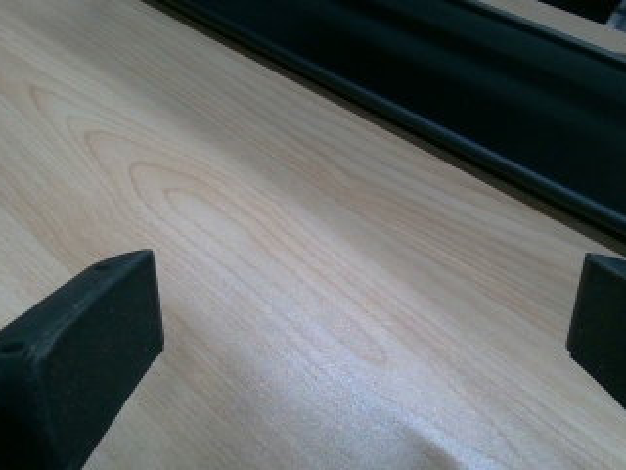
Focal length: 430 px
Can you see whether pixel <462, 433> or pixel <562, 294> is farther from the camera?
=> Pixel <562, 294>
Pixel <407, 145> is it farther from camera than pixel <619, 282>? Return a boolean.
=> True
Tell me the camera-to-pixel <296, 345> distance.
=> Approx. 17.8 cm
